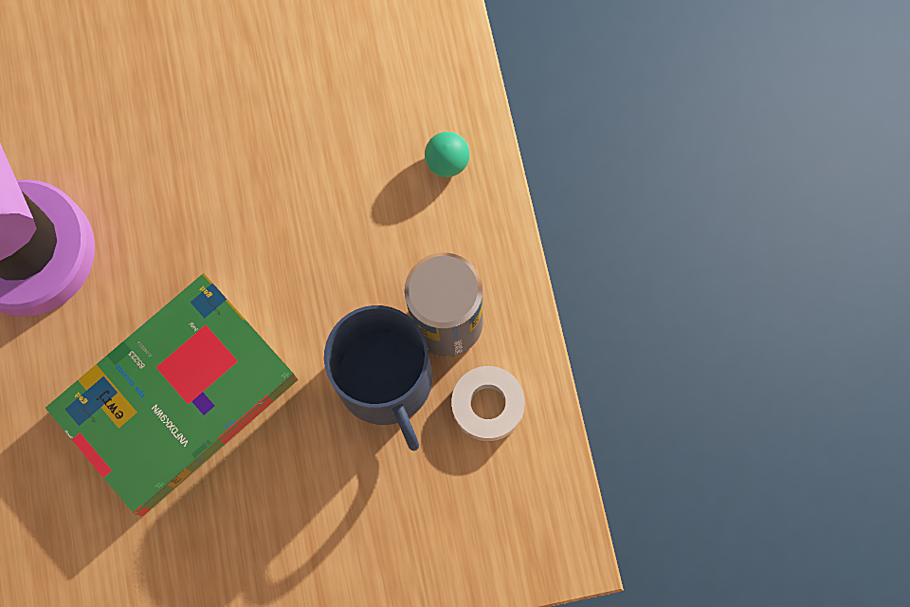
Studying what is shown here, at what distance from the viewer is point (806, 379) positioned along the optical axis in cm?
197.4

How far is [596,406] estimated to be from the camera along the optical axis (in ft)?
6.468

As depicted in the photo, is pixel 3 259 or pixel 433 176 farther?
pixel 433 176

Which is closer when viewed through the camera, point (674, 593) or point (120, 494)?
point (120, 494)

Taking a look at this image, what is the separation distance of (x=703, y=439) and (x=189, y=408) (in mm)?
993

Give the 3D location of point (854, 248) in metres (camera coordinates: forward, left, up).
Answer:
(2.022, -0.613, 0.084)

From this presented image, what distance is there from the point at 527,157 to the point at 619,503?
554 millimetres

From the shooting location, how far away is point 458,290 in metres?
1.105

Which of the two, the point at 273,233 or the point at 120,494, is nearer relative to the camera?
the point at 120,494

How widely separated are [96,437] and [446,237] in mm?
368

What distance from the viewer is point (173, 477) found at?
1.163m

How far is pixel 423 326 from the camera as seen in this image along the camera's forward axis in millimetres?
1118

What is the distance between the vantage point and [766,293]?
2.008 m

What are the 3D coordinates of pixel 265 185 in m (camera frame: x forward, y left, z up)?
(1.261, 0.181, 0.113)

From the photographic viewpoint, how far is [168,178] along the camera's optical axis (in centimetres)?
126.5

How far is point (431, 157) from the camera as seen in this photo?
1.227m

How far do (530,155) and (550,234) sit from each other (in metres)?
0.134
